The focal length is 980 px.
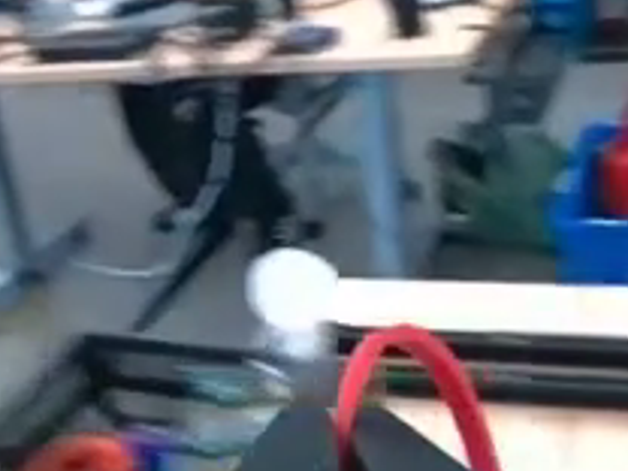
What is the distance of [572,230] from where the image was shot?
197.4 centimetres

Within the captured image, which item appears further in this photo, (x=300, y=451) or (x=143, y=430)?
(x=143, y=430)

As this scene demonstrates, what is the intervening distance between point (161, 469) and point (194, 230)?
2.541 metres

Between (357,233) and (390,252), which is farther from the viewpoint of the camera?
(357,233)

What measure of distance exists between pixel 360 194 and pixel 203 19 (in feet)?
3.901

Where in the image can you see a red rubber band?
(421,378)

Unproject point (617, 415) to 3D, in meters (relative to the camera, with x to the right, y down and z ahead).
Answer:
(0.220, 0.132, 0.724)

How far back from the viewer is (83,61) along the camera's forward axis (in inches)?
84.49

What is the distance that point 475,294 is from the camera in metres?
0.886

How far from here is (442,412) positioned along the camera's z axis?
75.3 centimetres

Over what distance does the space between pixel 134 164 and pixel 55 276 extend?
80.9cm

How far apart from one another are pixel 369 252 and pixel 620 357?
6.783 ft

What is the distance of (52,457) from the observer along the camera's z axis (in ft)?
1.513

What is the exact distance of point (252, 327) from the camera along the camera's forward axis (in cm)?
256.7

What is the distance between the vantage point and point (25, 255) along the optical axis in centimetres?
292.4

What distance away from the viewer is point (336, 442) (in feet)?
0.306

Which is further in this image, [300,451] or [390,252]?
[390,252]

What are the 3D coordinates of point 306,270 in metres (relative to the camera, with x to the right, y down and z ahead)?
(-0.007, 0.025, 0.684)
